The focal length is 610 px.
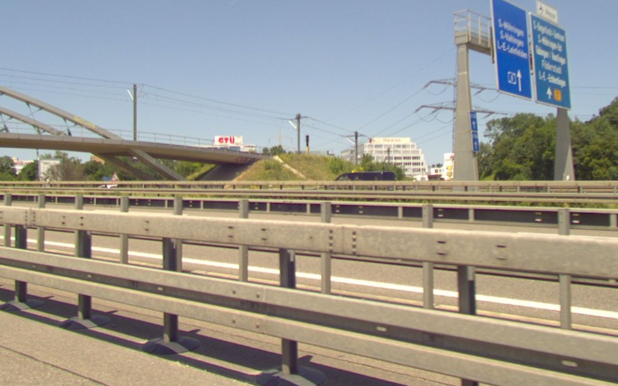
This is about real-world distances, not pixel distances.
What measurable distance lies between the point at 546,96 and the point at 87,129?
48.4 metres

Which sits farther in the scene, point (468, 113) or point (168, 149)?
point (168, 149)

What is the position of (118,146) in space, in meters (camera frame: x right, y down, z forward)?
(-21.42, -5.01, 67.01)

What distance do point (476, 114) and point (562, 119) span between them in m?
12.2

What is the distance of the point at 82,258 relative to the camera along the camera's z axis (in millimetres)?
11452

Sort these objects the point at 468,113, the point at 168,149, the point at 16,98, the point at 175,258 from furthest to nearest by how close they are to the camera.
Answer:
the point at 168,149 > the point at 16,98 > the point at 468,113 > the point at 175,258

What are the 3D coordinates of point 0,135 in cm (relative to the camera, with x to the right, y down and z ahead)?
(-3056, -550, 5839)

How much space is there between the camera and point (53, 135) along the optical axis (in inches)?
2838

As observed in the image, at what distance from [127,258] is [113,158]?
226 feet

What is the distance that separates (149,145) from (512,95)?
159 feet

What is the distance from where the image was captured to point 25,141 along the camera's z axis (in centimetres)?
6001

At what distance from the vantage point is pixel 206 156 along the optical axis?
256 ft

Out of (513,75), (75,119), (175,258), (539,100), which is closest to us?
(175,258)

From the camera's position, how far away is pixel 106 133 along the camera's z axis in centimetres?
6669

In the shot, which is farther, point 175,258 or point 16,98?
point 16,98

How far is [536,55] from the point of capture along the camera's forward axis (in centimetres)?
3355

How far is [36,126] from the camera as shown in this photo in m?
70.6

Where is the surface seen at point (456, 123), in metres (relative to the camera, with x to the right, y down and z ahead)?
(6.78, -3.16, 28.79)

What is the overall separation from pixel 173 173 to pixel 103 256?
207 ft

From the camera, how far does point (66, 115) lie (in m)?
63.5

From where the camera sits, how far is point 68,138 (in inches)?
2885

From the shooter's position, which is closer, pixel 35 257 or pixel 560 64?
pixel 35 257

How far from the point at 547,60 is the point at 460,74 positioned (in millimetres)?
8685
